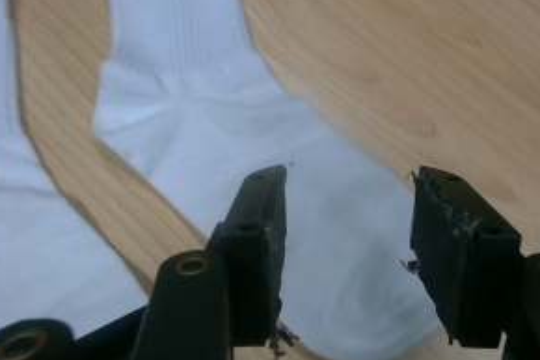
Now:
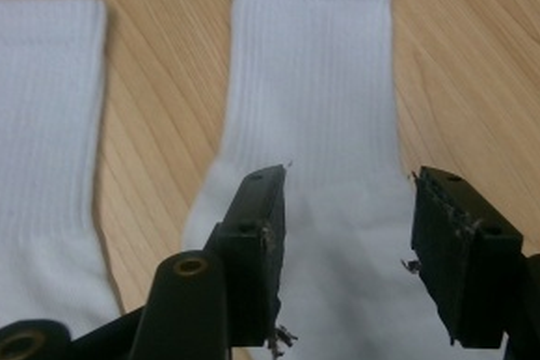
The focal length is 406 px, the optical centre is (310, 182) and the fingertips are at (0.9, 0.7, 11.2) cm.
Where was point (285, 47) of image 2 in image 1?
out of view
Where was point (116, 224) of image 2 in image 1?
[42, 129]
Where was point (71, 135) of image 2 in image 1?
out of view
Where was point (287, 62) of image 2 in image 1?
out of view
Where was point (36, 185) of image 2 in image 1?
out of view
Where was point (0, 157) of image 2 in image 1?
out of view
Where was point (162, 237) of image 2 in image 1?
[80, 132]
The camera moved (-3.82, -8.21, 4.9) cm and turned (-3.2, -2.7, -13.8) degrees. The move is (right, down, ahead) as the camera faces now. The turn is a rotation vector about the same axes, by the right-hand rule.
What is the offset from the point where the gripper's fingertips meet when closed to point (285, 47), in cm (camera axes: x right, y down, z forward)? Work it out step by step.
In image 1: out of view, so can't triangulate
Depth: about 17.7 cm
Right of the camera = (x - centre x) * depth / focal length = (285 - 310) * 17.7 / 406 = -1.1 cm
Down from the camera = (y - centre y) * depth / focal length = (47 - 182) * 17.7 / 406 = -5.9 cm
From the fingertips = (right, down, depth) - fingertips = (-1.1, -5.9, 17.7) - (0.9, 0.7, 11.2) = (-2.0, -6.6, 6.5) cm
Would closing now pinch that exact spot? no
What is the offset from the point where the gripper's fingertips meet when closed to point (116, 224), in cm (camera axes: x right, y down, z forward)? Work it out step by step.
In image 1: (42, 129)
Lens distortion: small
Without the rotation = (42, 129) rotated by (3.2, 2.7, 13.8) degrees = (88, 48)
Parallax in y = 48 - 224 = -176 px
Pixels from centre = 48 - 182 = -134 px
Depth = (focal length * move down - pixels from centre * move ahead) / parallax = (406 * (-8.21) - (-134) * 4.9) / (-176) = (-3333.26 - (-656.6)) / (-176) = -2676.66 / (-176) = 15.2 cm
Right of the camera = (x - centre x) * depth / focal length = (116 - 310) * 15.2 / 406 = -7.3 cm
Down from the camera = (y - centre y) * depth / focal length = (224 - 182) * 15.2 / 406 = 1.6 cm
From the fingertips = (right, down, depth) - fingertips = (-7.3, 1.6, 15.2) - (0.9, 0.7, 11.2) = (-8.2, 0.9, 4.0) cm
Would closing now pinch that exact spot? no
